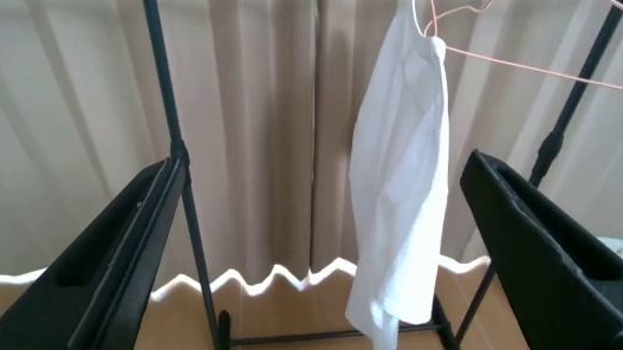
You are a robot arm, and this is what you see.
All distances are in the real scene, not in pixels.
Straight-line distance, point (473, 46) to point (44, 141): 112.4cm.
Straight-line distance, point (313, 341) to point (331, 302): 17.6cm.
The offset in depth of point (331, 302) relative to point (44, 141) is 44.1cm.
